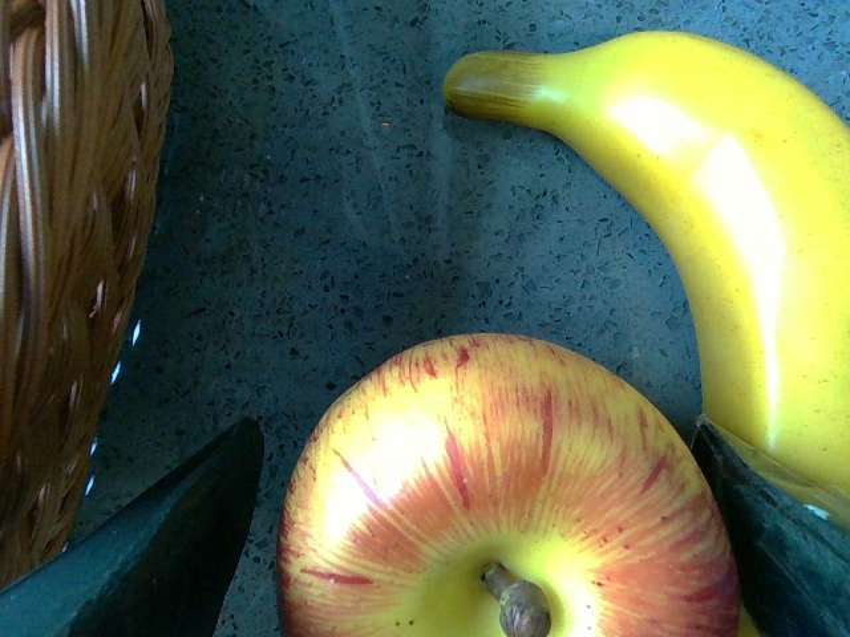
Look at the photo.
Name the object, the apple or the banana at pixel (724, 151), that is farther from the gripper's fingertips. the banana
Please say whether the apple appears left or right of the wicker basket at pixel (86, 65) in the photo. right
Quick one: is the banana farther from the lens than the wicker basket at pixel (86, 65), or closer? farther
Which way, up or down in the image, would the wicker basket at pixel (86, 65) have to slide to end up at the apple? down
